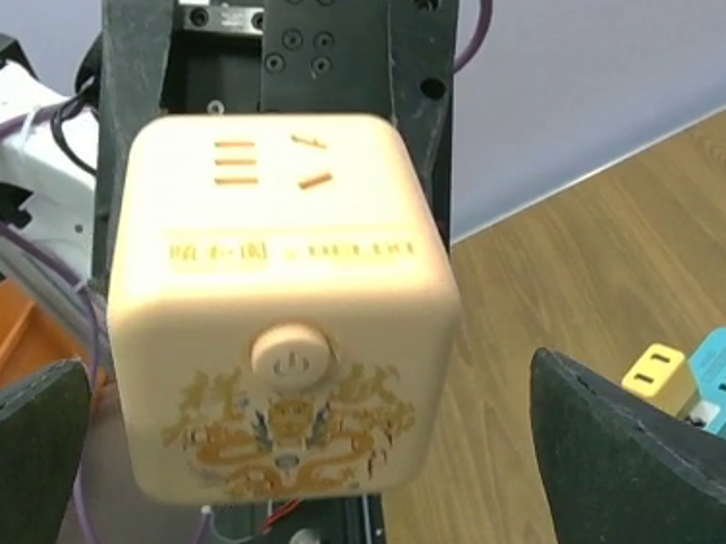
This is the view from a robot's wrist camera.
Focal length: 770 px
the cream cube socket at pixel (284, 294), width
A: 5.4 centimetres
B: 7.7 centimetres
-> A: 5.4 centimetres
